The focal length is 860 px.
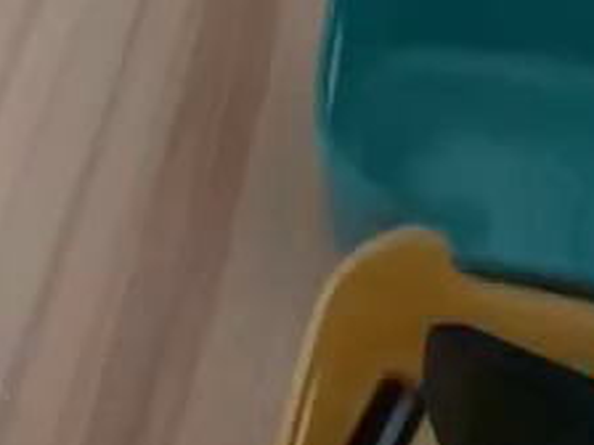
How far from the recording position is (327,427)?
0.226 m

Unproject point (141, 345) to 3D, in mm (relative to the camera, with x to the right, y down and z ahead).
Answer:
(-46, 36, 249)

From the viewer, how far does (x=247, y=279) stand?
0.261m

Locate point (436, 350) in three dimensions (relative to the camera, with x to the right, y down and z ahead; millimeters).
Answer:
(16, 15, 109)

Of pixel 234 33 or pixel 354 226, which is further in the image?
pixel 234 33

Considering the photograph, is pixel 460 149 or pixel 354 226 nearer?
pixel 354 226

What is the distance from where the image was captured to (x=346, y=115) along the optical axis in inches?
11.14

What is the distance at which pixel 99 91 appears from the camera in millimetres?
289

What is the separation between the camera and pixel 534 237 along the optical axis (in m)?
0.271

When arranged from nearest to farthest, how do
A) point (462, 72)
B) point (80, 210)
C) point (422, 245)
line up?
point (422, 245) < point (80, 210) < point (462, 72)

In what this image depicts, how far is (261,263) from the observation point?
263 millimetres

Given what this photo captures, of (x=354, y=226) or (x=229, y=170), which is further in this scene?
(x=229, y=170)

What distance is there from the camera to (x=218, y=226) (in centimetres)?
26.8

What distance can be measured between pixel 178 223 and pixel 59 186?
41 millimetres

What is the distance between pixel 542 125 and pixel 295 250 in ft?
0.294

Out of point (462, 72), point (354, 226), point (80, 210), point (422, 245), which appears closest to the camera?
point (422, 245)

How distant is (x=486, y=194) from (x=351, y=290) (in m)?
0.085

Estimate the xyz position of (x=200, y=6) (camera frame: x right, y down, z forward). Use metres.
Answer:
(-0.036, -0.078, 0.309)

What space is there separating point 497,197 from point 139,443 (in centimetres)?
13.1

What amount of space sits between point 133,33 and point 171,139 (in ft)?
0.156

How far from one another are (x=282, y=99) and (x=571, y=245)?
9.9 cm

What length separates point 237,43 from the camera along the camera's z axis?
30.2 cm

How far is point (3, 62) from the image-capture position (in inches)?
11.50
